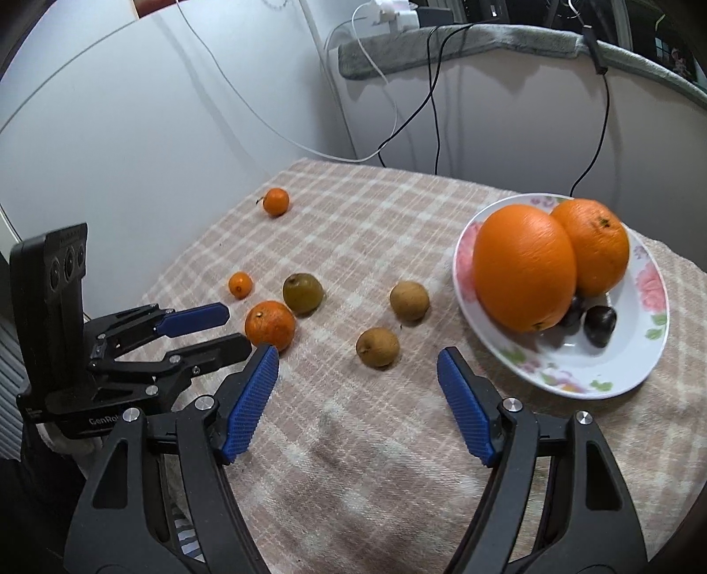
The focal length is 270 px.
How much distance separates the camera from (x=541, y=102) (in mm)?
256

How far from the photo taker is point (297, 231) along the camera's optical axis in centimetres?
30.9

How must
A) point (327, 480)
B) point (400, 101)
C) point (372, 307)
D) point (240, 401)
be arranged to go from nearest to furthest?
point (240, 401), point (327, 480), point (372, 307), point (400, 101)

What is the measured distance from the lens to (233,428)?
0.066 meters

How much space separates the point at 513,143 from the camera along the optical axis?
339mm

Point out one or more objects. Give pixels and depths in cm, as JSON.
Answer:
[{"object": "small brown fruit", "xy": [378, 348], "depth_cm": 16.2}, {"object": "mandarin", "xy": [270, 326], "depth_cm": 18.4}, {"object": "flowered plate", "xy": [574, 383], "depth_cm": 10.0}]

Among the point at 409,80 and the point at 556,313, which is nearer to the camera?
the point at 556,313

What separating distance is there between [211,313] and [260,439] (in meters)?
0.099

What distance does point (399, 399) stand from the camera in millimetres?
154

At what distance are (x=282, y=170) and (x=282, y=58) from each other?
0.744 ft

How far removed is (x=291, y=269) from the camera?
26.5cm

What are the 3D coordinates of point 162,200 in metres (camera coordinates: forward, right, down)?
(0.322, -0.290, -0.118)

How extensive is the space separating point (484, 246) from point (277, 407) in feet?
0.550

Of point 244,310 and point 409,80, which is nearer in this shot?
point 244,310

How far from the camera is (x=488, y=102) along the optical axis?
31.6cm

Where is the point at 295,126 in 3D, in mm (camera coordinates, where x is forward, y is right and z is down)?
(453, -115, -292)

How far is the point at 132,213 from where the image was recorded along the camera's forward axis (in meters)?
0.289

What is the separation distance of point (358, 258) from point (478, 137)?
1.052ft
